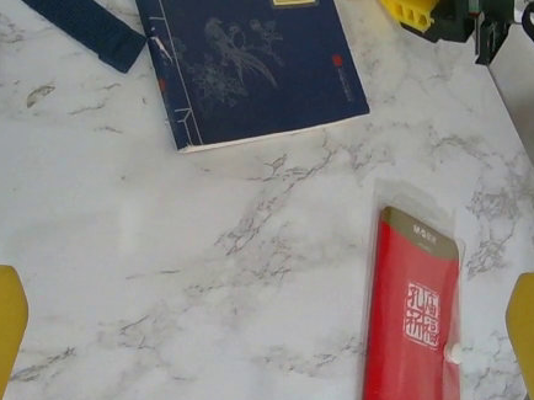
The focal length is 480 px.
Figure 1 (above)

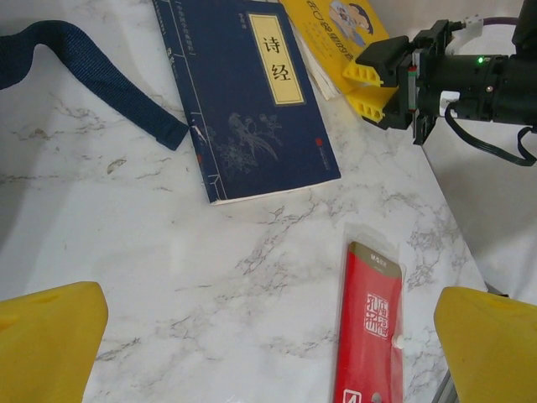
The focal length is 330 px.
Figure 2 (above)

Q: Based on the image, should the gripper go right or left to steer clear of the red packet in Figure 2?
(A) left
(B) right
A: (A) left
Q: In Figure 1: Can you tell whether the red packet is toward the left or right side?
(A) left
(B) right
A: (B) right
